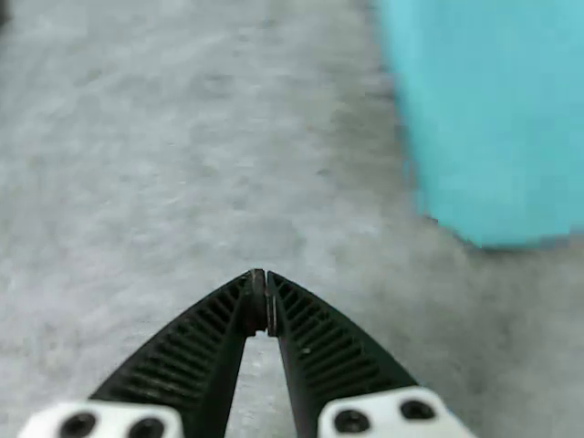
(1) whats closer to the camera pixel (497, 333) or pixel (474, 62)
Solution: Pixel (474, 62).
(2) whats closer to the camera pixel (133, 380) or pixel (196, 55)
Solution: Pixel (133, 380).
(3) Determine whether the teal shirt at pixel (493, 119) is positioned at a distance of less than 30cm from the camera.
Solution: Yes.
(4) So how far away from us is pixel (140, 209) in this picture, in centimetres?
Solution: 18.7cm.
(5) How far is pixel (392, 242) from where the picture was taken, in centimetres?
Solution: 19.0cm.
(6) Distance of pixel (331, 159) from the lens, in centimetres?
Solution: 18.2cm.
